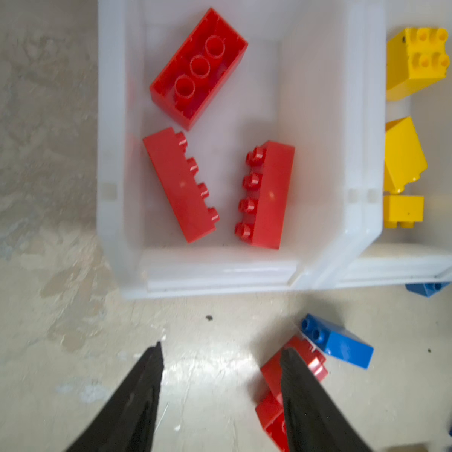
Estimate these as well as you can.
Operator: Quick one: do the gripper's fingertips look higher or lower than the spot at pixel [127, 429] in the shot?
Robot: The gripper's fingertips are higher in the shot.
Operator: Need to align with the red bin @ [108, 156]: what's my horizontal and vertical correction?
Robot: 45 millimetres to the left and 63 millimetres up.
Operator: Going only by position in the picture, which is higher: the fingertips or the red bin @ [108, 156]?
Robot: The red bin @ [108, 156] is higher in the picture.
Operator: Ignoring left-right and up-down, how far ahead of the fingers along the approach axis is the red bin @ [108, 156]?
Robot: The red bin @ [108, 156]: 41 millimetres.
